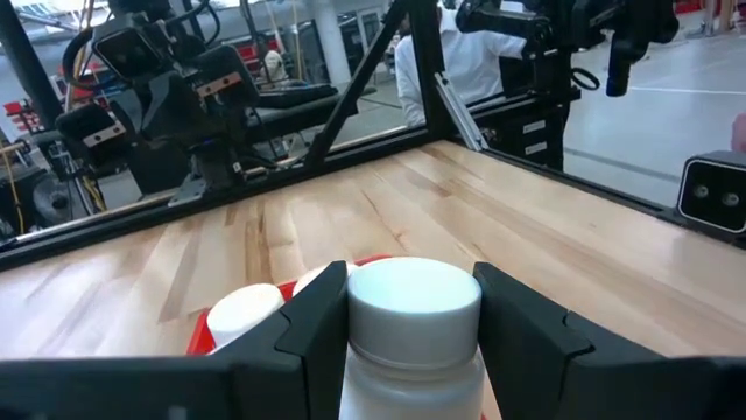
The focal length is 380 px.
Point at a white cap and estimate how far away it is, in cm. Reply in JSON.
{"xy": [415, 296], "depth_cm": 8.9}
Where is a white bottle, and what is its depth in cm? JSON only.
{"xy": [415, 366], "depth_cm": 8.4}
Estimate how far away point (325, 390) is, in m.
0.076
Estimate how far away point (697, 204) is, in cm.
26.7
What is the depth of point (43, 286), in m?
0.437
